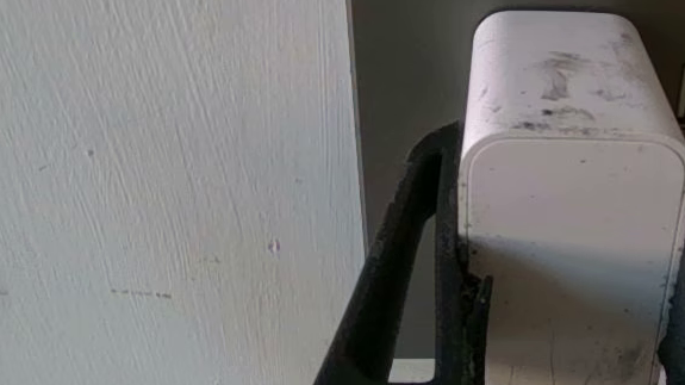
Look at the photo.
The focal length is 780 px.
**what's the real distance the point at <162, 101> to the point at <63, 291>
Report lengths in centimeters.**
5 centimeters

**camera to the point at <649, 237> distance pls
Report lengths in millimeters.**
93 millimeters

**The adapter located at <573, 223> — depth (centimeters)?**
9 centimeters

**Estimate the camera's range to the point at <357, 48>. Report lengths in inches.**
5 inches

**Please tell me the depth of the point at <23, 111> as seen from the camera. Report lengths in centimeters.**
16 centimeters

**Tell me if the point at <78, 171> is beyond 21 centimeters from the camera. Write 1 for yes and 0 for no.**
0

